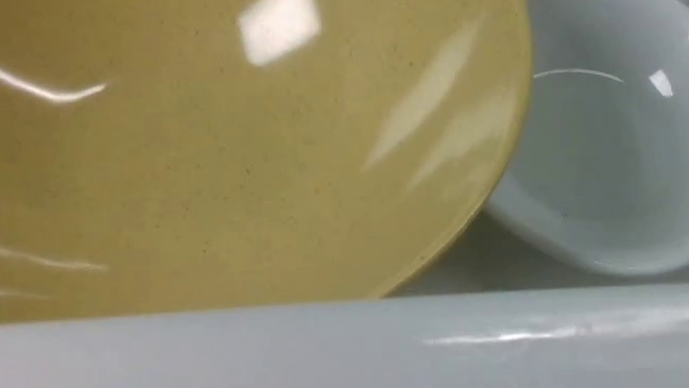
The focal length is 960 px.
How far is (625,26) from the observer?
37.2 cm

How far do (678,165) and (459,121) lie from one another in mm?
106

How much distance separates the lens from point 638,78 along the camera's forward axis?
14.66 inches

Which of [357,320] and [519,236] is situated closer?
[357,320]

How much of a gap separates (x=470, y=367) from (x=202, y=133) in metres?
0.212

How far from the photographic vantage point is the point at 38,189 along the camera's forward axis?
13.25 inches

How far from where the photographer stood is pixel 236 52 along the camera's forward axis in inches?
14.32

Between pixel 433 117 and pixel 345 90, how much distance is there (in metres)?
0.048

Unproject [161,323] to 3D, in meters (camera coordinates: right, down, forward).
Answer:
(-0.030, 0.021, 0.166)

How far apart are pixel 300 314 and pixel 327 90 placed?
193mm

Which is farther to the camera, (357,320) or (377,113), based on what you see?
(377,113)

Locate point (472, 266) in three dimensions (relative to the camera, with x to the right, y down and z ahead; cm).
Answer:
(4.5, 2.6, 33.7)

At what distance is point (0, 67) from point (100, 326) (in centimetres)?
20.5

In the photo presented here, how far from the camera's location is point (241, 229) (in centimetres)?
33.4

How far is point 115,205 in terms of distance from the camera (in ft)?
1.111

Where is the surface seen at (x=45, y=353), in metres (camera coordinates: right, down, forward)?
(-0.048, 0.026, 0.163)

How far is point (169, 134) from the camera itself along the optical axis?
35.3 centimetres

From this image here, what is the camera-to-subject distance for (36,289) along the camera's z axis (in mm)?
312

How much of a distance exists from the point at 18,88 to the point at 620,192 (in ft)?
0.716

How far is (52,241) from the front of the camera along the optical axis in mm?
328

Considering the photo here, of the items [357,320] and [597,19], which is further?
[597,19]
